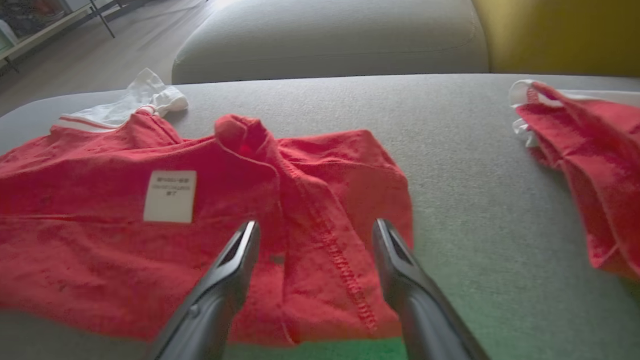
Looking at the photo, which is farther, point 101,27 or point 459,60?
point 101,27

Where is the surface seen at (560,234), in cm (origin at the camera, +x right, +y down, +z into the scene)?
(12.4, 2.8, 14.4)

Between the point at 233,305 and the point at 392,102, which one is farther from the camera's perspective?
the point at 392,102

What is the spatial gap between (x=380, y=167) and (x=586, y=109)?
9.6 cm

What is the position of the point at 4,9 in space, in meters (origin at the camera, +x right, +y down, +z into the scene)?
(-2.072, -1.132, 1.730)

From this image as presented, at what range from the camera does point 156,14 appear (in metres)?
2.120

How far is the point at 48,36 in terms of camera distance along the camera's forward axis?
1932 mm

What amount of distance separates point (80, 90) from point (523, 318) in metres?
1.921

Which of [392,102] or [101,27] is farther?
[101,27]

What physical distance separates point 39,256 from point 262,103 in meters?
0.208

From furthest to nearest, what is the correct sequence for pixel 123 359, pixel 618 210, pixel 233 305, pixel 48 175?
pixel 48 175 → pixel 123 359 → pixel 618 210 → pixel 233 305

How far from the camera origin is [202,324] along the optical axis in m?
0.064

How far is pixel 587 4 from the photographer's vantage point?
32.4cm

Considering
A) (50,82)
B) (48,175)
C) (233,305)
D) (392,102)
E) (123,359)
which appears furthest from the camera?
(50,82)

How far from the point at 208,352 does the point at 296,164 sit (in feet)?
0.392

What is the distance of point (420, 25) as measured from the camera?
0.446 meters

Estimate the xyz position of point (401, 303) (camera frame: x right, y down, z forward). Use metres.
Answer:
(0.023, 0.035, 0.077)

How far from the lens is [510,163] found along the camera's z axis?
0.596 ft

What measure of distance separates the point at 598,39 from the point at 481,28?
0.163m

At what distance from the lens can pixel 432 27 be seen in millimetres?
444

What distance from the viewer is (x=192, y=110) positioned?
0.295 m

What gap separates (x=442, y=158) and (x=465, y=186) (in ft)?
0.089

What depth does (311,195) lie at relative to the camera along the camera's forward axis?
15.1 cm
